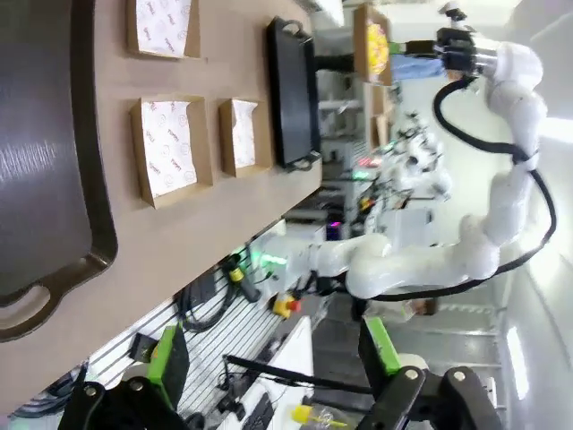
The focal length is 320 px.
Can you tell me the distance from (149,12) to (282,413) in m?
1.228

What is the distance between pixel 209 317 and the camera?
2.598 ft

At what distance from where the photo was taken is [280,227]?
1165mm

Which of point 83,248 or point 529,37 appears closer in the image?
point 83,248

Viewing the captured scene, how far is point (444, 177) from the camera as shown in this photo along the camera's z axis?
90.36 inches

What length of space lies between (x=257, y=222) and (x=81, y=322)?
1.456 feet

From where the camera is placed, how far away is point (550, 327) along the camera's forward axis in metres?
2.163

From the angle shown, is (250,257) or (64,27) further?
(250,257)

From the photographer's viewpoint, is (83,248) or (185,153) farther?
(185,153)

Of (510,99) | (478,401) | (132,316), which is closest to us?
(478,401)

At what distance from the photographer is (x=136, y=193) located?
39.2 centimetres

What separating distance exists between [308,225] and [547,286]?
2462 millimetres

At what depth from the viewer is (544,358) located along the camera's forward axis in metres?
2.118

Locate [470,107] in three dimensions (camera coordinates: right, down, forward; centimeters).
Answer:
(263.5, -160.3, 392.1)

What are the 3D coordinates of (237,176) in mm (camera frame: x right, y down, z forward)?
(-87, -77, 571)

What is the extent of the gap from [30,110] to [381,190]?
2859 millimetres

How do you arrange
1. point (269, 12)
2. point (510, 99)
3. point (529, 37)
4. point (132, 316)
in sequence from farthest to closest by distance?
point (529, 37) → point (269, 12) → point (510, 99) → point (132, 316)

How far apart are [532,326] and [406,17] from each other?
3870 mm

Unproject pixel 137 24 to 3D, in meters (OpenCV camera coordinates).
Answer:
(-0.185, -0.241, 0.321)

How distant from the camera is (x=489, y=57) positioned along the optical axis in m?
0.478

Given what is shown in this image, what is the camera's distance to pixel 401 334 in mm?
4037

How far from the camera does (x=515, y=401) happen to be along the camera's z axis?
241.5 cm

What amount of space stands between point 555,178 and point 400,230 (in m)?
1.690
